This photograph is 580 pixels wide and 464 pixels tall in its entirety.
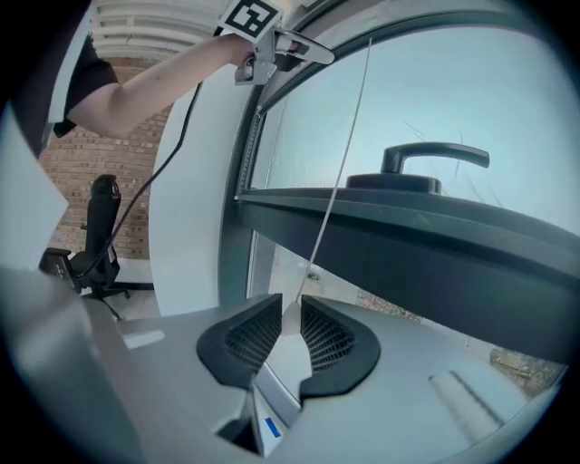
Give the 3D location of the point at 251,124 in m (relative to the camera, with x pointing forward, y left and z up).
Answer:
(0.383, 0.138, 0.342)

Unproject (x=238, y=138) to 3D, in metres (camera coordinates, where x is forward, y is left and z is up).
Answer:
(0.396, 0.183, 0.301)

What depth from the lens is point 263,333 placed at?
77mm

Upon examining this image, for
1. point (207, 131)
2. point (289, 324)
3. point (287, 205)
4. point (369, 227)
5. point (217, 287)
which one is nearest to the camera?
point (289, 324)

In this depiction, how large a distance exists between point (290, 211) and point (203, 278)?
18.17 inches

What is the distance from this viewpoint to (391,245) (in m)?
0.11

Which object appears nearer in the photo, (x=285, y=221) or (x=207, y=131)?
(x=285, y=221)

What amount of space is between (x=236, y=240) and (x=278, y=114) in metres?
0.47

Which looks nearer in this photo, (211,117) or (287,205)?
(287,205)

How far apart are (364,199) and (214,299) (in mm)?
635

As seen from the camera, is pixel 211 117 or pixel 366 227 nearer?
pixel 366 227

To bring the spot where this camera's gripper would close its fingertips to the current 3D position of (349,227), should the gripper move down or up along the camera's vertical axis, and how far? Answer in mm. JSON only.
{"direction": "up", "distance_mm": 52}

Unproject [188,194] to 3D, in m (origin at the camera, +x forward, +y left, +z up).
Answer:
(0.365, 0.332, 0.104)

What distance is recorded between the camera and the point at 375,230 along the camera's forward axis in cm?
12.8

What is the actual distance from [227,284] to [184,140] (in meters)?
0.53

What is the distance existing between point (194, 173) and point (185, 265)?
316mm

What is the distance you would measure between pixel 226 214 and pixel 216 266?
0.686ft

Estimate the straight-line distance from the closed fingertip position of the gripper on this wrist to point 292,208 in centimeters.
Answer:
14.2

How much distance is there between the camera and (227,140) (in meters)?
0.40

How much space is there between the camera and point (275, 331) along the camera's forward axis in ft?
0.30

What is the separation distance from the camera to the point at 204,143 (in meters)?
0.35

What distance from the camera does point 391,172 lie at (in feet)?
0.45

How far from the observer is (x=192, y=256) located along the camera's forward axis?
0.41 metres

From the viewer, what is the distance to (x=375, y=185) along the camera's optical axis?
12.7cm

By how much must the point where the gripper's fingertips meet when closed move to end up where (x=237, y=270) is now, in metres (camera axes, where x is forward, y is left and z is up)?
(0.392, 0.208, -0.116)

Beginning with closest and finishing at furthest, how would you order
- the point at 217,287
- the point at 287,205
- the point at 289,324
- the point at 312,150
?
the point at 289,324 < the point at 287,205 < the point at 312,150 < the point at 217,287

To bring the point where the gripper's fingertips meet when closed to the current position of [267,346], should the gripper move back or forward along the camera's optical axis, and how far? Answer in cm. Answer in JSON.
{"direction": "back", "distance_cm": 2.5}
